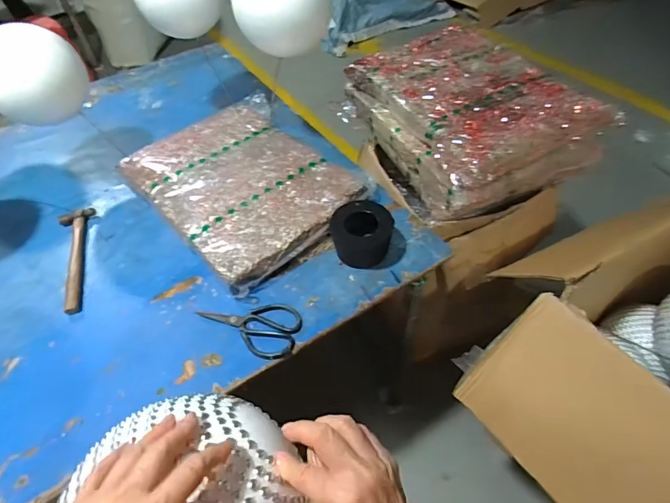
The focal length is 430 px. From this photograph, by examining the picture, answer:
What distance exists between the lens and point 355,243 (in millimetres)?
817

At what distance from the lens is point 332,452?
310mm

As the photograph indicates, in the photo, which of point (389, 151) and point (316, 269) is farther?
point (389, 151)

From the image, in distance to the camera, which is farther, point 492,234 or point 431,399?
point 431,399

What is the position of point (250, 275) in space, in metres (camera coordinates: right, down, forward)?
(-0.153, 0.044, 0.789)

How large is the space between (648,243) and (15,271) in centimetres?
129.4

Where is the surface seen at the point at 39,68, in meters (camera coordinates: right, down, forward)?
(-0.598, -0.370, 0.868)

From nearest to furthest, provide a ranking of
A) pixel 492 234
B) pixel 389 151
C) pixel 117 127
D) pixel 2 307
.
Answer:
pixel 2 307 < pixel 492 234 < pixel 389 151 < pixel 117 127

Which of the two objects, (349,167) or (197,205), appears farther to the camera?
(349,167)

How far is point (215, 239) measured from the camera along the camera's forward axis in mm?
831

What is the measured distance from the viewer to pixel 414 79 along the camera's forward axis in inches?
41.36

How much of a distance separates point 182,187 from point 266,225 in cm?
24.9

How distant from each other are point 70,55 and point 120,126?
35.4 centimetres

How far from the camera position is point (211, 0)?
968mm

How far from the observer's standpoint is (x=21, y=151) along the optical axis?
3.921 feet

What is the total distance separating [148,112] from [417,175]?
2.779 feet

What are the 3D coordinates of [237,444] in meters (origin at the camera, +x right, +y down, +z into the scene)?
(-0.073, 0.145, 0.329)

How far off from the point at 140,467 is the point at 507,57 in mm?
1183

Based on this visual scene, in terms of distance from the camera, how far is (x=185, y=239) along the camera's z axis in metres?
0.870

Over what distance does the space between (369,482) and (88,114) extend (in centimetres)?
135.5

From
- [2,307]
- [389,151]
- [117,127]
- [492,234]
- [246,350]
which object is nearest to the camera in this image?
[246,350]

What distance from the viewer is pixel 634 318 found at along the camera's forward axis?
3.331ft

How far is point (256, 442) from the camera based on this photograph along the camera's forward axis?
13.40 inches
